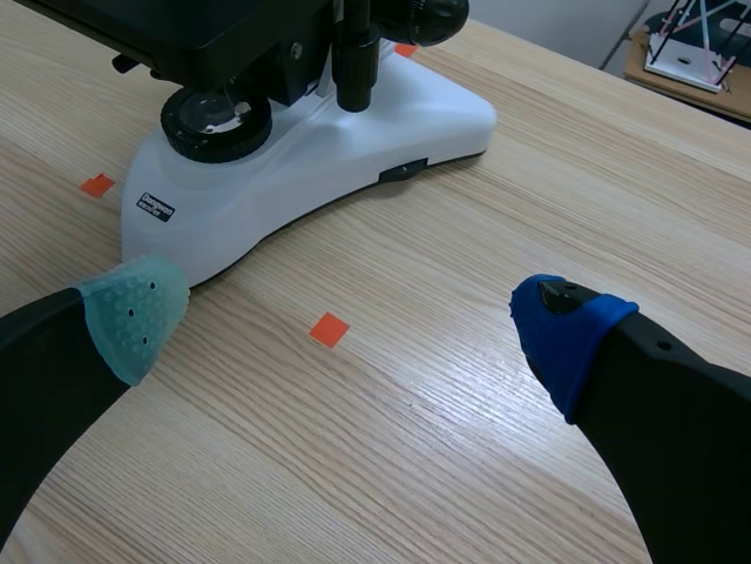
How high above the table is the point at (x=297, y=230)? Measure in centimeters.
About 0.0cm
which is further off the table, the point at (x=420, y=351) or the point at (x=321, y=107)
The point at (x=321, y=107)
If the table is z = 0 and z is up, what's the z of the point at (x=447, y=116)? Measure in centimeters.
About 4.7cm
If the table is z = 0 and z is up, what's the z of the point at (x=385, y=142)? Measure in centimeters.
About 4.7cm
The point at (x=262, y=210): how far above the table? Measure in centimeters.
About 4.2cm
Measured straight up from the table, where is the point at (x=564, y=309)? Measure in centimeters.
About 19.8cm
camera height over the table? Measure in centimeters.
About 28.1cm
